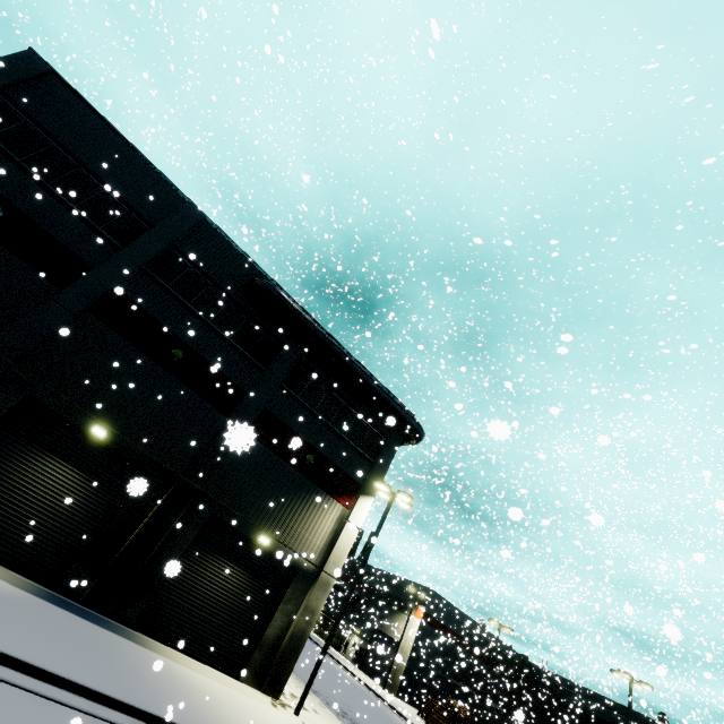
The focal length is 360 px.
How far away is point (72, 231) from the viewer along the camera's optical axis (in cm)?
1470

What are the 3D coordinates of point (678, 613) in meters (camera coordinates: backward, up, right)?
(-7.68, -5.34, 6.70)

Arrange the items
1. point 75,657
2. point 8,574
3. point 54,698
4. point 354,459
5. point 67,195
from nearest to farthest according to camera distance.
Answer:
point 54,698
point 75,657
point 8,574
point 67,195
point 354,459

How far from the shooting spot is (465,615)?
46031mm

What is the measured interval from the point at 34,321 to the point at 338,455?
45.8ft

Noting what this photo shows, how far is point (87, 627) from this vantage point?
1105cm

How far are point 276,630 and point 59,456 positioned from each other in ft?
37.2

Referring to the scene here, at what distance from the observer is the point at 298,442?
4641mm

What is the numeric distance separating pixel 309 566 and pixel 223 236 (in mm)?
16724

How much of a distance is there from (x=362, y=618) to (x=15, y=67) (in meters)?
59.1

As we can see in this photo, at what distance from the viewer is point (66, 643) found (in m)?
9.45

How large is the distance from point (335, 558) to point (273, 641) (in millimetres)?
4135

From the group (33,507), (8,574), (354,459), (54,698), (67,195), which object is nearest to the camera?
(54,698)

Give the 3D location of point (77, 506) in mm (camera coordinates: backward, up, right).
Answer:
(-13211, -5264, -10383)

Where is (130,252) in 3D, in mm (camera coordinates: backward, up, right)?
(-15555, 4691, -9940)

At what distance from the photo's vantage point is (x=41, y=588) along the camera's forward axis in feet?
38.3

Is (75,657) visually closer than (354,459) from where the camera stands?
Yes

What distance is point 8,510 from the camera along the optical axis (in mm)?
12188

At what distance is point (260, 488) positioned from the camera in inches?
659

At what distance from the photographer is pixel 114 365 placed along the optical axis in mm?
13328

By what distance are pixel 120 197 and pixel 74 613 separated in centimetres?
1596

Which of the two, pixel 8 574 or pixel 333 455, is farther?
pixel 333 455

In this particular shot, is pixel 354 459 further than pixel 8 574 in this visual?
Yes
